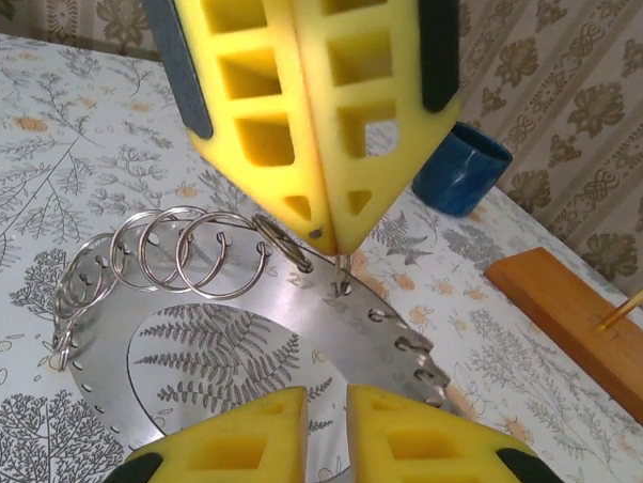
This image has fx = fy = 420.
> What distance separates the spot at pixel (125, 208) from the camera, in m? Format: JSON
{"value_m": 0.301}
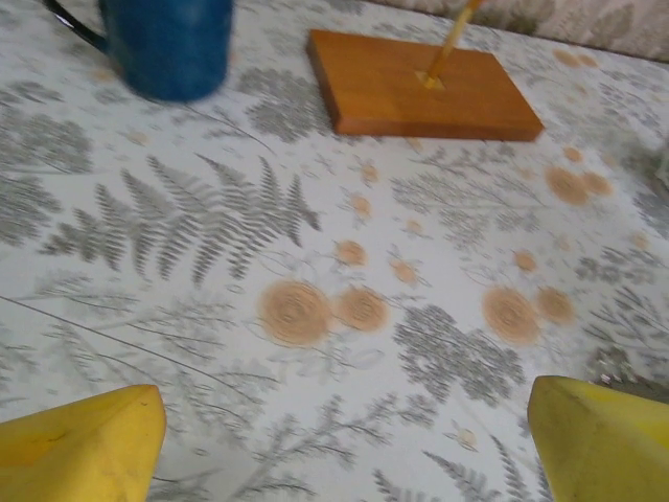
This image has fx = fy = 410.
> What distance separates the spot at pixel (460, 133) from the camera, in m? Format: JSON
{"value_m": 0.362}
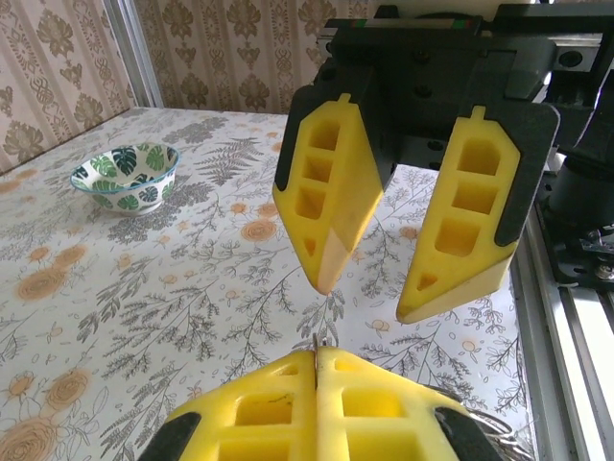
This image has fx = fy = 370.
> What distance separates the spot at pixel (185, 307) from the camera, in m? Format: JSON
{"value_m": 0.329}
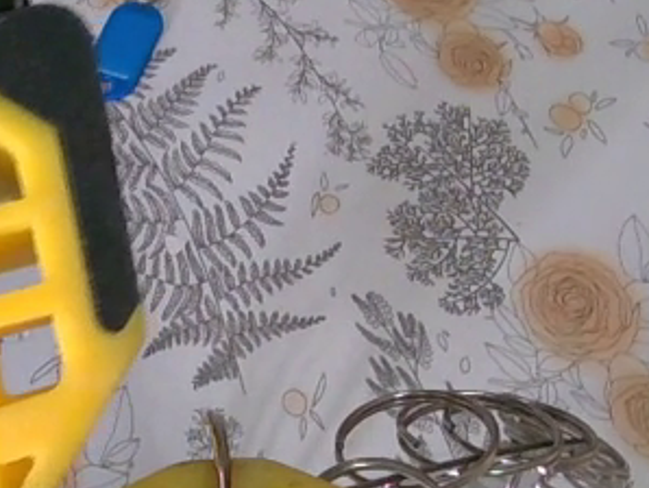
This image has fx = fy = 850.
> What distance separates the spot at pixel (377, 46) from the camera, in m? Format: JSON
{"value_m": 0.343}
